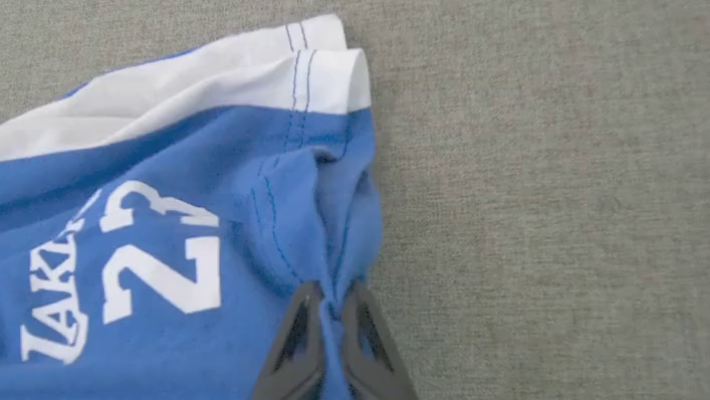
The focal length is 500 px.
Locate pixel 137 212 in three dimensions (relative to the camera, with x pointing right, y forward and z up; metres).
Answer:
(-0.058, 0.130, -0.003)

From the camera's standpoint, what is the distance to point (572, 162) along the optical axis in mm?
160

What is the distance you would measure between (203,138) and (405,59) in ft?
0.256

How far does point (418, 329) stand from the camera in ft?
0.487

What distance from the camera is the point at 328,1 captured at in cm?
20.4

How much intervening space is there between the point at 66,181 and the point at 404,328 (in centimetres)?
12.4

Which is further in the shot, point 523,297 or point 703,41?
point 703,41

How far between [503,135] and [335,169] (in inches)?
2.38

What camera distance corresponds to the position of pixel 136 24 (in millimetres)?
221

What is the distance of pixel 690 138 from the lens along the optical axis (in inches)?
6.16

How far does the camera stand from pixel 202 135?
156 millimetres

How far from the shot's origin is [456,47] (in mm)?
184

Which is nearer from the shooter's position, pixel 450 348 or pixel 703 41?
pixel 450 348

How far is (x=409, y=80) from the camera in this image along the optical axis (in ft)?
0.595

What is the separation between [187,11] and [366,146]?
114 mm

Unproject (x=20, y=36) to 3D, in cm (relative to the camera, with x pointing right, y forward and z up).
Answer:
(-15.8, 23.5, 7.7)

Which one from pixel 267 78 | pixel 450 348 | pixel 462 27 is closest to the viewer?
pixel 450 348
